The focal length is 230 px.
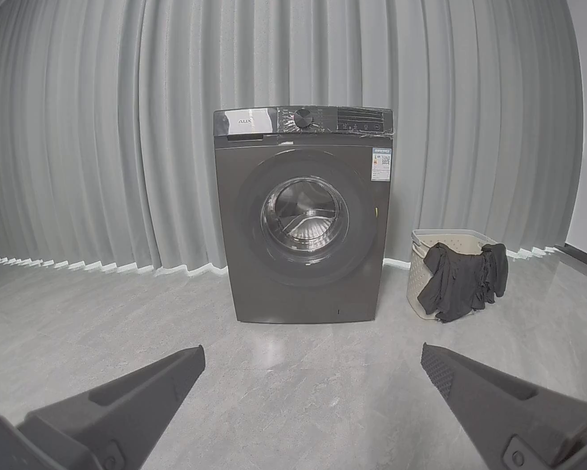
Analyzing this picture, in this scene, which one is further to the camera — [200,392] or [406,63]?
[406,63]

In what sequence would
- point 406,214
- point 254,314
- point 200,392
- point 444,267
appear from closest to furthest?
point 200,392
point 444,267
point 254,314
point 406,214

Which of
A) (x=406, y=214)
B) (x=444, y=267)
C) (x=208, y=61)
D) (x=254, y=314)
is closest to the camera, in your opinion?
(x=444, y=267)

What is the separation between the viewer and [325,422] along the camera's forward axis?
55.4cm

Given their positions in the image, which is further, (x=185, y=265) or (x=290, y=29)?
(x=185, y=265)

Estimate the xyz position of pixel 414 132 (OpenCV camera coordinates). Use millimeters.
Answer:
(701, -598, 1180)

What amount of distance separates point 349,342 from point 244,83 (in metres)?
1.361

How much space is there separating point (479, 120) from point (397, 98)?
62.4 cm

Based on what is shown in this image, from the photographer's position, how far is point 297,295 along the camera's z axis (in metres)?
0.905

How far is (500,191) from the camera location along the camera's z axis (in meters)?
1.295

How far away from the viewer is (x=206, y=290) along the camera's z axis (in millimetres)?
1244

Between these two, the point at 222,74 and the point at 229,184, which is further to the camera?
the point at 222,74

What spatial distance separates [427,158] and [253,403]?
1.530m

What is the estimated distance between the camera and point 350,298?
902mm

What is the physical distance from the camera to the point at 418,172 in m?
1.233

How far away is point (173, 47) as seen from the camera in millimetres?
1004

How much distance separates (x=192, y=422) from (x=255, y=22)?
180.4cm

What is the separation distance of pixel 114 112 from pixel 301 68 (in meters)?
1.144

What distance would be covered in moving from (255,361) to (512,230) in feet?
6.666

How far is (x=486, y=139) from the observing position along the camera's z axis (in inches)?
46.13

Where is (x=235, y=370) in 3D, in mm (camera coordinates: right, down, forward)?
(-210, 479, 745)

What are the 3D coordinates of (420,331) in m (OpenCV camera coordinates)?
(0.536, 0.414, 0.863)

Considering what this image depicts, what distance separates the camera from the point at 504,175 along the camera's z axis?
1250 mm
